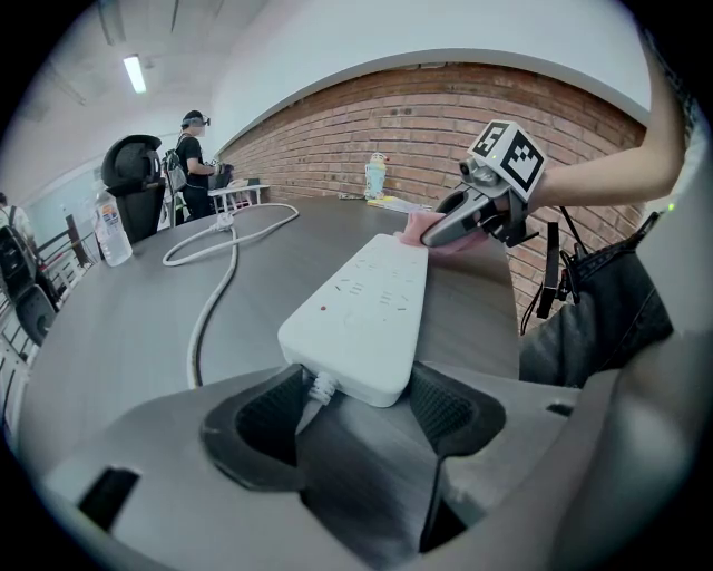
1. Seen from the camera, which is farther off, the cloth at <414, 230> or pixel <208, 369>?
The cloth at <414, 230>, it's more distant.
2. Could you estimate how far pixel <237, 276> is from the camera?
Its depth is about 19.0 centimeters.
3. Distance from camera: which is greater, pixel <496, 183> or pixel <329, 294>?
Farther: pixel <496, 183>
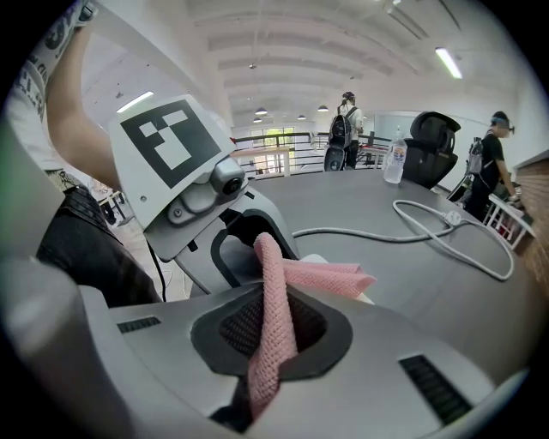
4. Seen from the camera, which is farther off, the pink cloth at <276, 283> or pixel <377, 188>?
Pixel <377, 188>, it's more distant.
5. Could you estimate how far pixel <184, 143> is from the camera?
Its depth is about 6.9 centimeters.
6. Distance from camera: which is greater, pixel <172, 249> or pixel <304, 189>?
Farther: pixel <304, 189>
